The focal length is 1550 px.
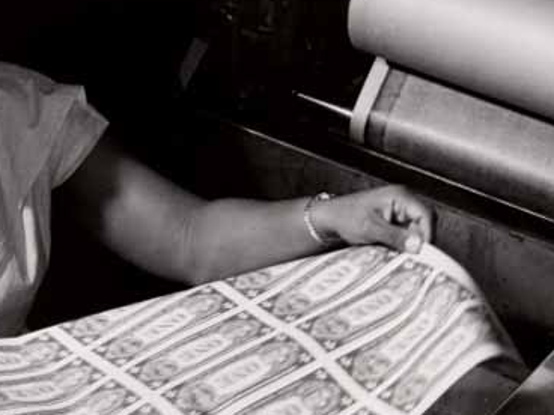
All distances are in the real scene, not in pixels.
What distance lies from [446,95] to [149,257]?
42cm

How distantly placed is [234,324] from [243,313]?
0.02m

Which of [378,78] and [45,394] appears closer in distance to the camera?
[45,394]

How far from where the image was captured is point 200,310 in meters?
1.57

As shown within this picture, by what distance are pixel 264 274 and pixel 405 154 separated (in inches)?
8.9

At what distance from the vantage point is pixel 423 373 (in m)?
1.48

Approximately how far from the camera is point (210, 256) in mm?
1843

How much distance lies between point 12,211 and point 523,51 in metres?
0.60

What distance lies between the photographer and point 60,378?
145cm

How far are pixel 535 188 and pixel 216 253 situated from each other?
0.41 meters

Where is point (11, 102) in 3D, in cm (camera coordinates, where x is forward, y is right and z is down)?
(175, -30, -12)

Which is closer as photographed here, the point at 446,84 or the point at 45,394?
the point at 45,394

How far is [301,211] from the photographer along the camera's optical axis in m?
1.73

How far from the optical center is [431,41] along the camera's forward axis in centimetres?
161

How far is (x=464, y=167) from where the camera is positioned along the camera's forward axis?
1.69m

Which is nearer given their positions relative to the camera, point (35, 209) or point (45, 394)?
point (45, 394)

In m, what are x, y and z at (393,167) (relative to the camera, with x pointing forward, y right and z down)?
(1.77, 0.13, -0.05)

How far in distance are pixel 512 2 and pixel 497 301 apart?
1.20ft

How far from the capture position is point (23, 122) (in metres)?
1.76

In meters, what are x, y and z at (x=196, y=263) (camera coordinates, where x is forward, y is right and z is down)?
(1.86, -0.10, 0.07)

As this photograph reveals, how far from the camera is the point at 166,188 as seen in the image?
1.86 metres
